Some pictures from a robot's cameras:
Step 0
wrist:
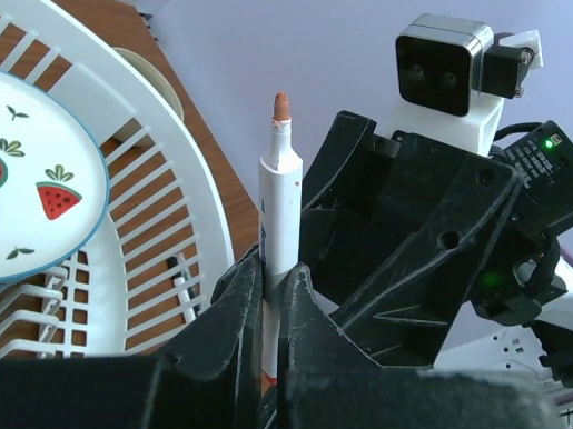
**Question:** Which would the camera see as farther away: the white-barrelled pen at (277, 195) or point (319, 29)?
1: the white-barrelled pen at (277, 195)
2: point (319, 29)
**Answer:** 2: point (319, 29)

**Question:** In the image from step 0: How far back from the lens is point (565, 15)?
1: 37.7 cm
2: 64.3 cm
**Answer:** 2: 64.3 cm

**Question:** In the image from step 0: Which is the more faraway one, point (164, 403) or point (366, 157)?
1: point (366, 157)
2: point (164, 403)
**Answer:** 1: point (366, 157)

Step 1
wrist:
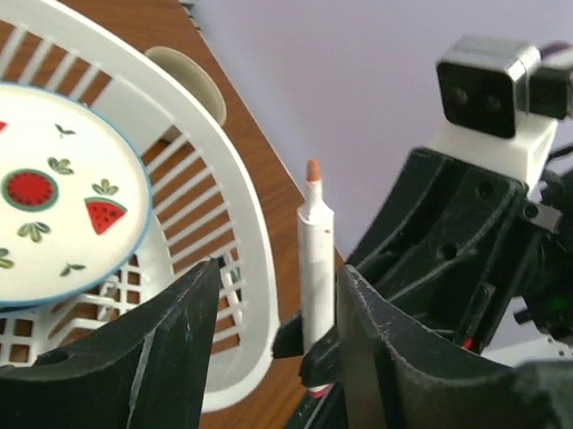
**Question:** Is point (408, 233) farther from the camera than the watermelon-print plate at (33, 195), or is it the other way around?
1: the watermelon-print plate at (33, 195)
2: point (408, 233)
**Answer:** 1: the watermelon-print plate at (33, 195)

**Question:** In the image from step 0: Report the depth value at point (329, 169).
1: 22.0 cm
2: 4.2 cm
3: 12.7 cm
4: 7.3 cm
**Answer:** 1: 22.0 cm

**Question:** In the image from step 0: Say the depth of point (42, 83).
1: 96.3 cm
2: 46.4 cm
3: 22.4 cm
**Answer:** 2: 46.4 cm

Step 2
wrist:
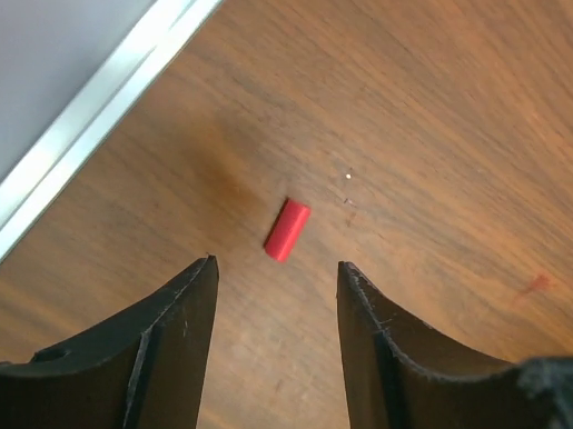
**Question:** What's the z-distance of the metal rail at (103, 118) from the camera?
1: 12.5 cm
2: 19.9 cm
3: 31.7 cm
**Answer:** 2: 19.9 cm

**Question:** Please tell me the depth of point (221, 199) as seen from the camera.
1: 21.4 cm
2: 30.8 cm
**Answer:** 1: 21.4 cm

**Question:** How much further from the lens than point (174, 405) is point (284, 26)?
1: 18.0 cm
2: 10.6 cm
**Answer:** 2: 10.6 cm

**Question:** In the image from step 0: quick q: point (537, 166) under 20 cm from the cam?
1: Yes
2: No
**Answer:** 2: No

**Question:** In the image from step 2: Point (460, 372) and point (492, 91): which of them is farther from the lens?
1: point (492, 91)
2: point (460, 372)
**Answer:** 1: point (492, 91)

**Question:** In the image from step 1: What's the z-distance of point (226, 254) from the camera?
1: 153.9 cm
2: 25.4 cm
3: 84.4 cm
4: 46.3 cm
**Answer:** 4: 46.3 cm

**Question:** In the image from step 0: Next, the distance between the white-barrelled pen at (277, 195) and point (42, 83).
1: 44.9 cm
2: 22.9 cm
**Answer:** 1: 44.9 cm

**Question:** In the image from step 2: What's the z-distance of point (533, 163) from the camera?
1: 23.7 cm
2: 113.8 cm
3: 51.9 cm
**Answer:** 1: 23.7 cm

